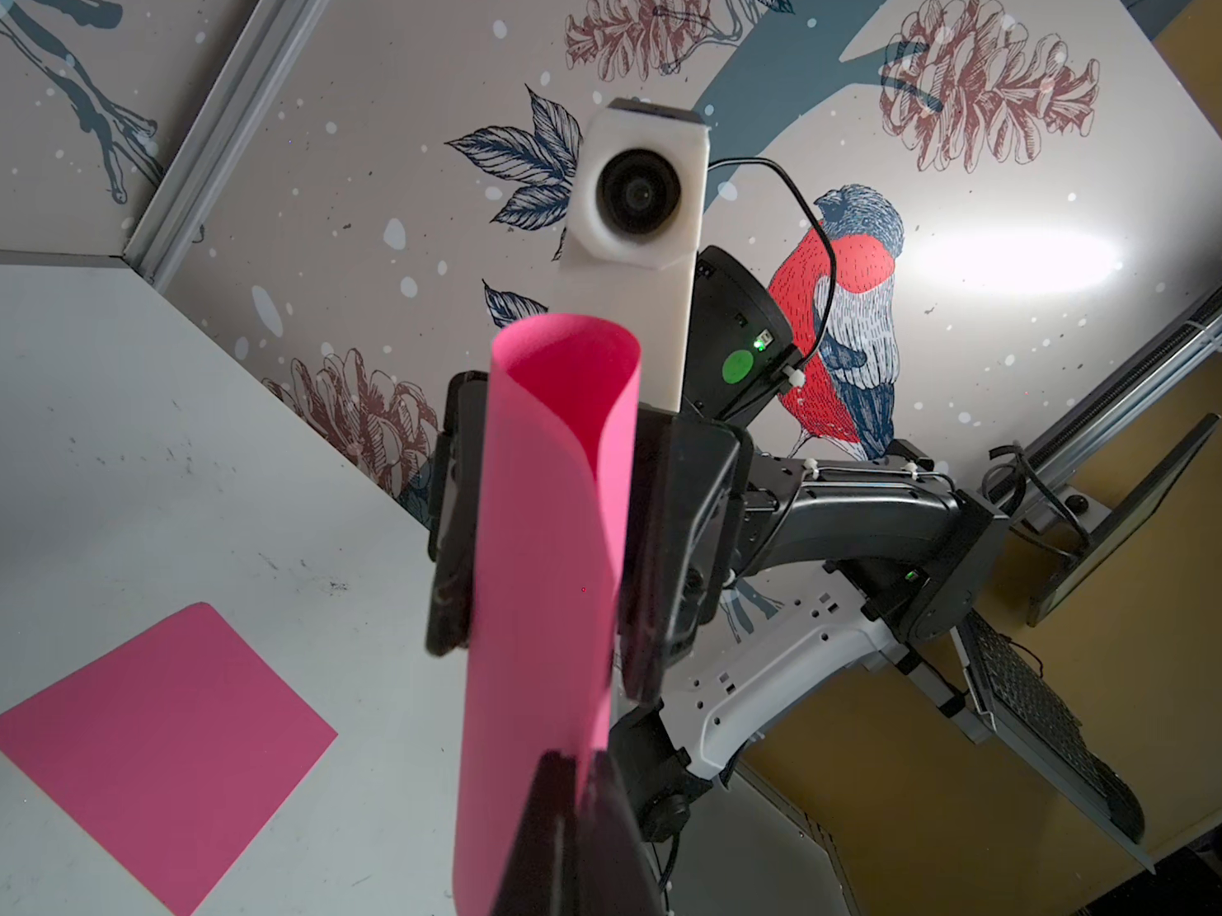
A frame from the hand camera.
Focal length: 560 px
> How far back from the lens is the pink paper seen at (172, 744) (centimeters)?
I'd say 34.9 cm.
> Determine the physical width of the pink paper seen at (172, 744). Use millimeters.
144 mm or so.
